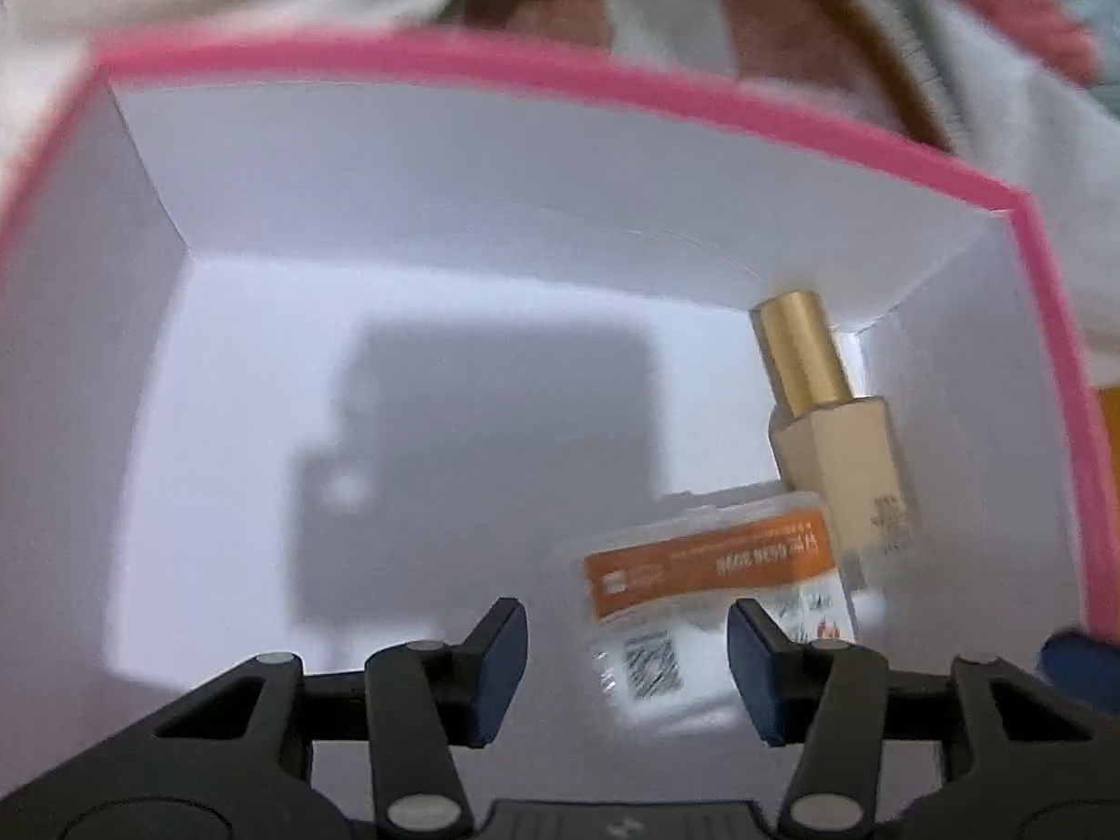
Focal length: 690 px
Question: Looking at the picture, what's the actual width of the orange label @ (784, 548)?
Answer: The estimated width of the orange label @ (784, 548) is 1.7 centimetres.

